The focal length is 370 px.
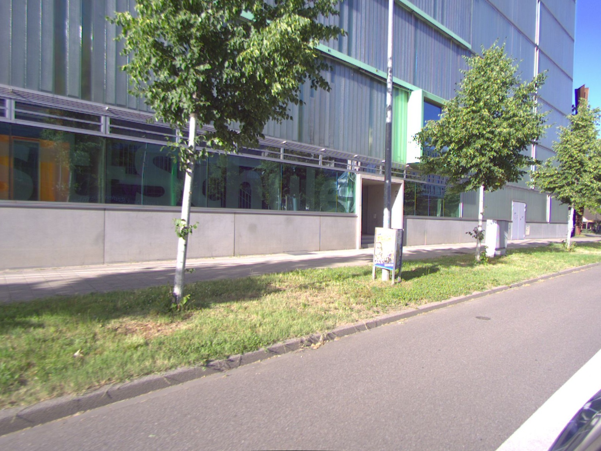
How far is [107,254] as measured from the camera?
931 centimetres

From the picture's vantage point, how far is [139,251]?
9.79 m

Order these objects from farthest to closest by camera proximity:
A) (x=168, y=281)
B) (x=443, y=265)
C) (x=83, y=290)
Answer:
(x=443, y=265) → (x=168, y=281) → (x=83, y=290)

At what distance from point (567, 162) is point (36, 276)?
21691mm

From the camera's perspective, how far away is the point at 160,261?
9.81 meters

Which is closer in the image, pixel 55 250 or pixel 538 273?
pixel 55 250

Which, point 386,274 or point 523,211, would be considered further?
point 523,211

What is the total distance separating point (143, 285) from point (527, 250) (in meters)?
16.0

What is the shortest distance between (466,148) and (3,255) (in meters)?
12.3

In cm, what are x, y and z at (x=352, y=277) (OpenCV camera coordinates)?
(121, 118, 882)

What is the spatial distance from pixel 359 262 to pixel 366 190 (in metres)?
8.61

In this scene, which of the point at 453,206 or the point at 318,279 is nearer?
the point at 318,279

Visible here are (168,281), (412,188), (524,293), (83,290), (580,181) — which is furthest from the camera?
(412,188)

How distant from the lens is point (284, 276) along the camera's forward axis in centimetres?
830

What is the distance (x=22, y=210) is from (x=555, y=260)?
52.9ft

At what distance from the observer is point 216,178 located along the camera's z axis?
61196 millimetres

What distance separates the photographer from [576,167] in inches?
719

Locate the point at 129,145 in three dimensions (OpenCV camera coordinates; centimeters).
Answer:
(-623, -281, 1348)

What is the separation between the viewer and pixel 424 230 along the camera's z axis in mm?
18936

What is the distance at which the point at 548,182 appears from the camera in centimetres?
1902

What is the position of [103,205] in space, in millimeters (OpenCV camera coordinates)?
(-4900, -477, 9166)

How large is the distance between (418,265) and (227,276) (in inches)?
229

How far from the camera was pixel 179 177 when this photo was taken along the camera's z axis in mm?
11006
